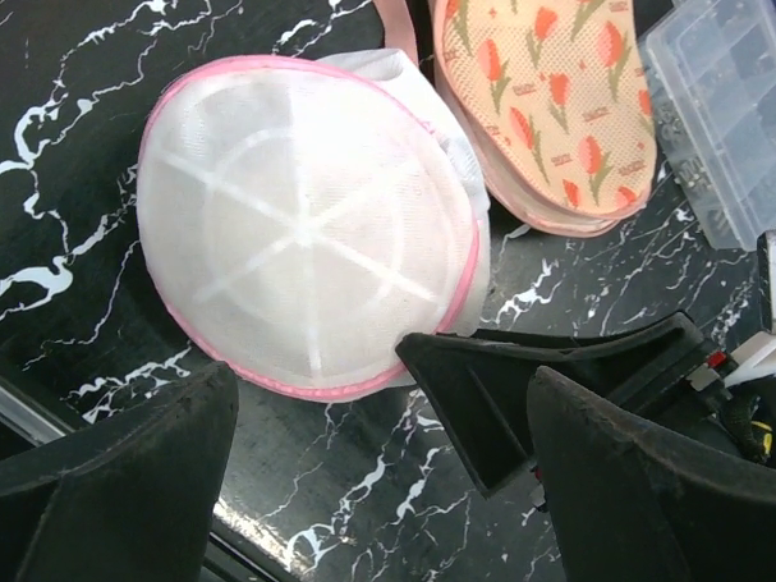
- How far ahead of the fingertips, along the approach axis, is the pink strap at (393, 35), in inches? Roughly is fine.
- The remaining forward travel before the fingers are even with the pink strap at (393, 35) is 11 inches.
- Estimate how far from the lens the bag at (313, 201) is. (in inches) Roughly is fine.
- The camera sees the bag at (313, 201) at a depth of 9 inches.
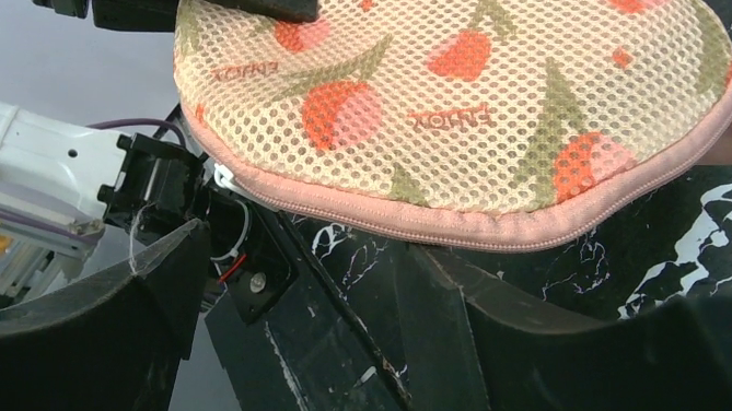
- Estimate how far from the lens the zipper at (316, 211) is. (in inches) Roughly is fine.
- The camera sees the zipper at (316, 211) at a depth of 5 inches.
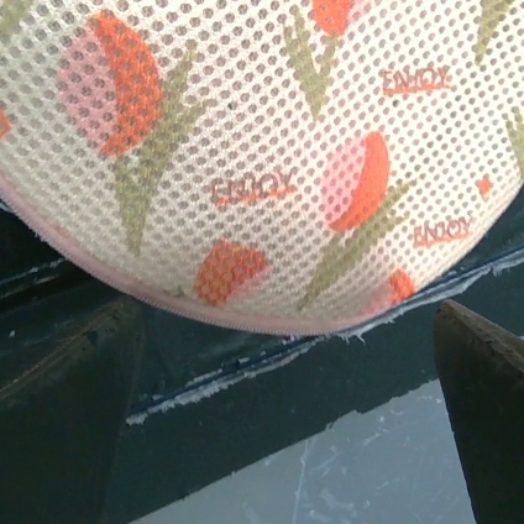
- Estimate how far from the lens the bag at (251, 118) is. (in inches) Roughly is fine.
- The camera sees the bag at (251, 118) at a depth of 5 inches.
